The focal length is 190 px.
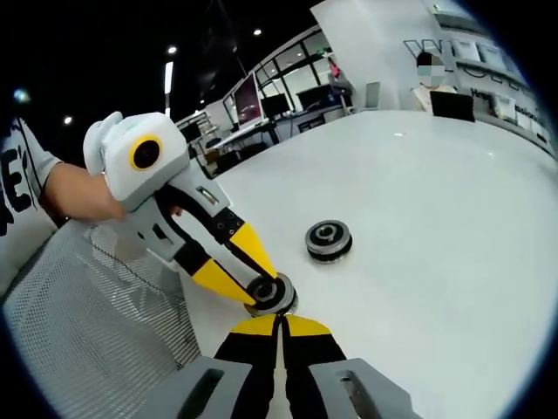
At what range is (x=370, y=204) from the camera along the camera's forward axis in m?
0.205

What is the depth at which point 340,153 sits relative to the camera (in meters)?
0.385

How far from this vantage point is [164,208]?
129 mm

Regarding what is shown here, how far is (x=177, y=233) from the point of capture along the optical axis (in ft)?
0.404

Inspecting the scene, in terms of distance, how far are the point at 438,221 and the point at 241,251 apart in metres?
0.197

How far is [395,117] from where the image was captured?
589 mm

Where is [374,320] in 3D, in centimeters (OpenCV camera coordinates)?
(6.5, 6.8, 10.2)

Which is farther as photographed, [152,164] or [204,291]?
[204,291]

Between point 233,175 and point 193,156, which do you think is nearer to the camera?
point 233,175

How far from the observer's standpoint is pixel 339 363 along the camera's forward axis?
5.3 cm

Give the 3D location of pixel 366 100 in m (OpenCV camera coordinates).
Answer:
(1.042, -1.471, 1.701)

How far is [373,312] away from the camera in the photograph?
0.107 meters

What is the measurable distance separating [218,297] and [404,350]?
0.559ft

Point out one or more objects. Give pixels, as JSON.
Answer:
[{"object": "ring", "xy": [290, 304]}]

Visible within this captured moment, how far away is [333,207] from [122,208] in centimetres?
22.2

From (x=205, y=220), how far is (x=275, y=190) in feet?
0.666

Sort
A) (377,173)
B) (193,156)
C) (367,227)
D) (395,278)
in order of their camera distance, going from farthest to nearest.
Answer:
(193,156) → (377,173) → (367,227) → (395,278)

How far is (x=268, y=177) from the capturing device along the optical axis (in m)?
0.404
